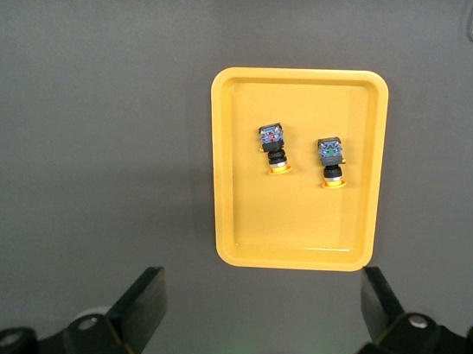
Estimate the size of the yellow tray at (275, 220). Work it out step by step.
Real size ≈ 33.3 cm
Edges: (294, 268), (300, 69)
Size in pixels = √((300 − 294)² + (268 − 69)²) = 199 px
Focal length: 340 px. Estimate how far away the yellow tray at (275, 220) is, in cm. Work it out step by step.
Depth = focal length × real size ÷ size in pixels = 340 × 33.3 ÷ 199 = 56.9 cm
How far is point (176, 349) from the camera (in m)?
0.669
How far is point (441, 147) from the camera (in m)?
0.534
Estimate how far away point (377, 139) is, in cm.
51.1
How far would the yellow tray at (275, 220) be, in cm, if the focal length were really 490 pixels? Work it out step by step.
Depth = focal length × real size ÷ size in pixels = 490 × 33.3 ÷ 199 = 82.0 cm
